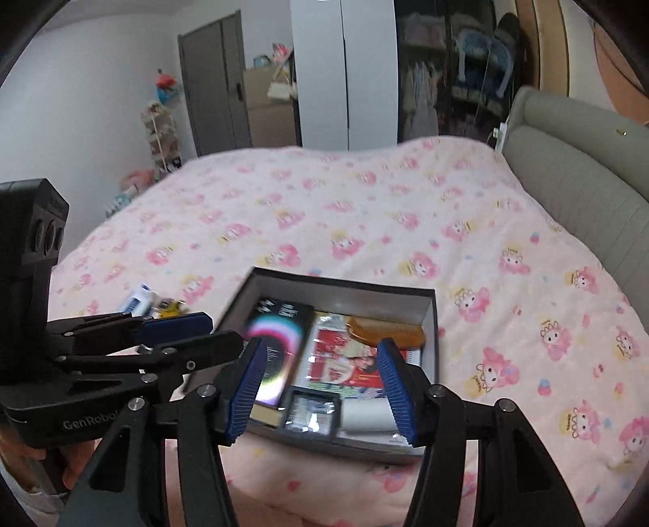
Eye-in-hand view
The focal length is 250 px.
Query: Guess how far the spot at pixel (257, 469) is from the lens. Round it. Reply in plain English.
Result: I'd estimate 27 cm.
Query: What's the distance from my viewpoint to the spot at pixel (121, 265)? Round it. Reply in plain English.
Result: It's roughly 59 cm from the lens.
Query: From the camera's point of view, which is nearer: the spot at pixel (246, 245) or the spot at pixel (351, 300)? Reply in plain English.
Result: The spot at pixel (351, 300).
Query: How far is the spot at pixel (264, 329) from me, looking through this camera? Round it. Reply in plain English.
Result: 40 cm from the camera.
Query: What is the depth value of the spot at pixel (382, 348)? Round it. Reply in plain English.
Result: 11 cm, roughly.
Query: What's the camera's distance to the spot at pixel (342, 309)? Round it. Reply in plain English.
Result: I'd say 43 cm.
